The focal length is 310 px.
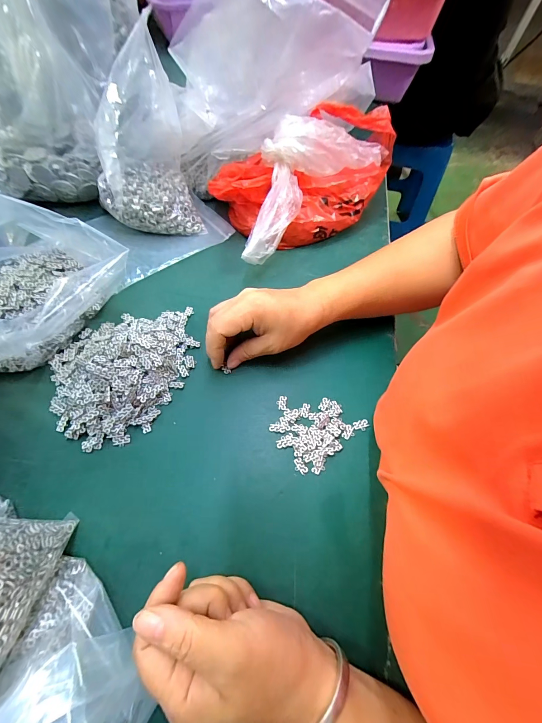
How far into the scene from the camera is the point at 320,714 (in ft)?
0.523

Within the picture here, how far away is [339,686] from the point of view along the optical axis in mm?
169

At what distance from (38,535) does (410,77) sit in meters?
0.852

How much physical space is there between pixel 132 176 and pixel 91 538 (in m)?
0.433

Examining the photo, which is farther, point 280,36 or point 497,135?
point 497,135

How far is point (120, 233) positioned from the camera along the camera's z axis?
0.428 meters

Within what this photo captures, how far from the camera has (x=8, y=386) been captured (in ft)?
1.020

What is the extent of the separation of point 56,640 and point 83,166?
0.512 m

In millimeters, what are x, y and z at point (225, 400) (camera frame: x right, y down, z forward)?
(-46, 40, 311)

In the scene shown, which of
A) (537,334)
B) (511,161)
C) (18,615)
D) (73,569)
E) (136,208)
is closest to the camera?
(537,334)

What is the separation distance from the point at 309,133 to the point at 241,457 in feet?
1.196

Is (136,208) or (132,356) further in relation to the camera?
(136,208)

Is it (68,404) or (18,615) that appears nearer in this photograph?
(18,615)

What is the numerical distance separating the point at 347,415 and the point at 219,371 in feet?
0.464

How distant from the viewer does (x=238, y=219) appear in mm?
437

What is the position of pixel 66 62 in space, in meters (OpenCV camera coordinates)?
(-0.247, -0.361, 0.379)

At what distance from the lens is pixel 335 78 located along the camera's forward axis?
35.8 centimetres

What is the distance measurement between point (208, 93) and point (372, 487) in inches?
20.82

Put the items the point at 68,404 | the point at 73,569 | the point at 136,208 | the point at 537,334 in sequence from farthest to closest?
the point at 136,208 > the point at 68,404 > the point at 73,569 > the point at 537,334

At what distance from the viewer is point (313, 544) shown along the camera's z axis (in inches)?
9.96

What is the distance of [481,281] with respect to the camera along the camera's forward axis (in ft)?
0.649

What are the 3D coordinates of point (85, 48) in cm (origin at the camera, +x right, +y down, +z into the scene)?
(-23.2, -39.2, 39.2)

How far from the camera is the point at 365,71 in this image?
1.364 feet
